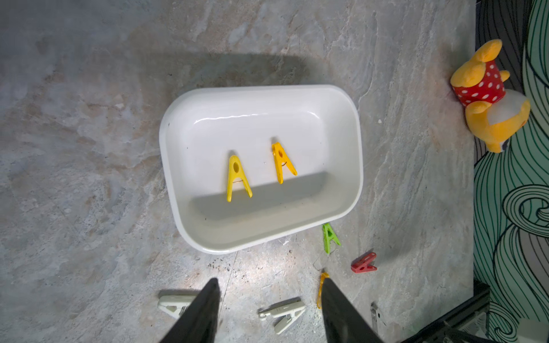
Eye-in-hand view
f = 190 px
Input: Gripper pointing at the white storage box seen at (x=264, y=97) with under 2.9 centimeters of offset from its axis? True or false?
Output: False
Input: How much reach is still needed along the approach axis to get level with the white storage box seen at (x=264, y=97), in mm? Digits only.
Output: 184
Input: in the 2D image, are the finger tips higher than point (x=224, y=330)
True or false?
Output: True
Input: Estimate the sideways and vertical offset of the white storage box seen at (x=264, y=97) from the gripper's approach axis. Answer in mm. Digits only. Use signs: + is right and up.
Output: -8, 62
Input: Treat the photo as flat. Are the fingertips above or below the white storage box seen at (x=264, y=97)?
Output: Below
